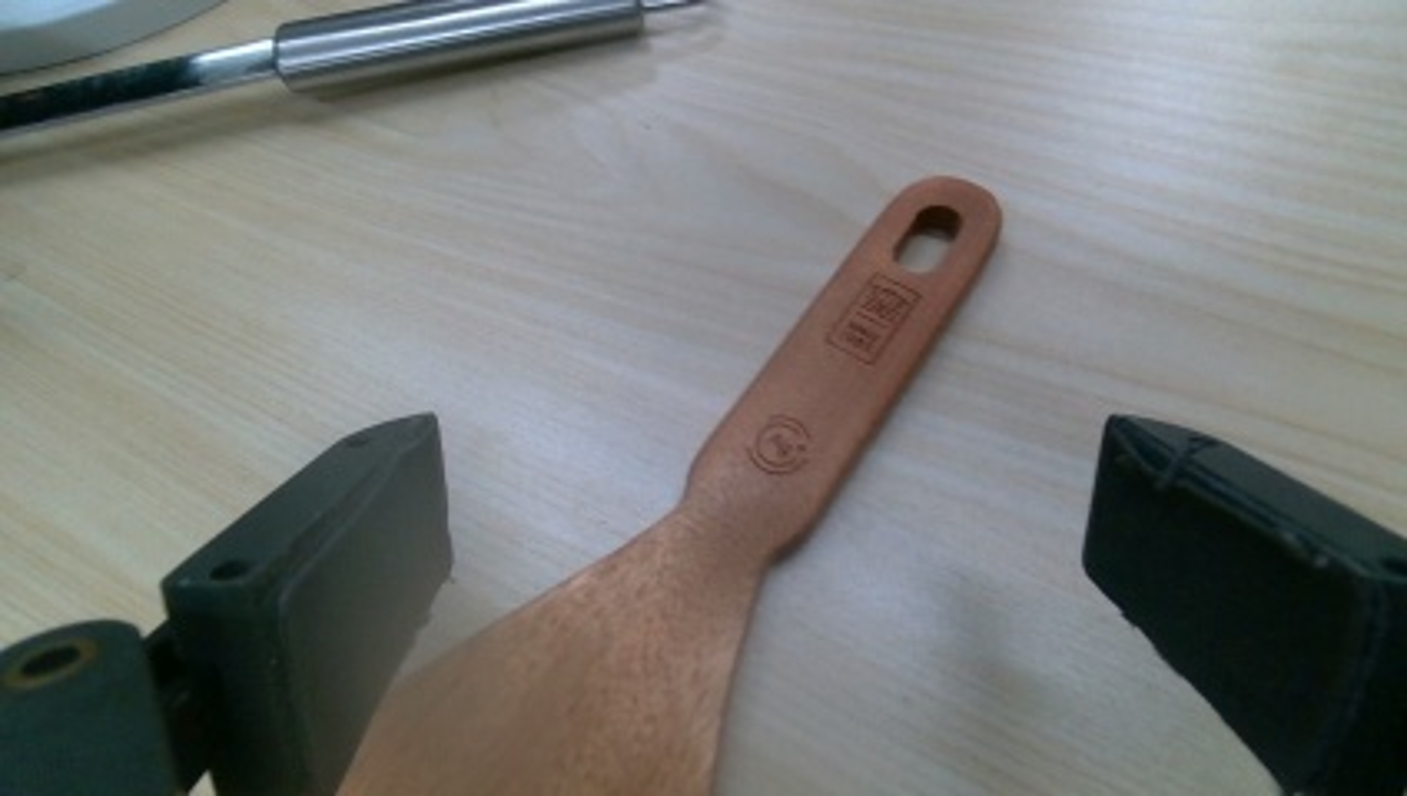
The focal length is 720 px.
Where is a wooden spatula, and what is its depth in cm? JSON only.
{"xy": [569, 704], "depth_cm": 11.6}
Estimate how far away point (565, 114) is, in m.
0.19
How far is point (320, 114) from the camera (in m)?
0.20
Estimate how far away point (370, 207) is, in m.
0.18
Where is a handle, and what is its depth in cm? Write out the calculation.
Position in the image: (778, 456)
Endpoints: (797, 322), (895, 396)
Size in pixels = √((895 − 797)² + (396 − 322)²) = 123 px
True size ≈ 2.4 cm
Distance = focal length × true size / size in pixels = 720 × 2.4 / 123 = 14.0 cm
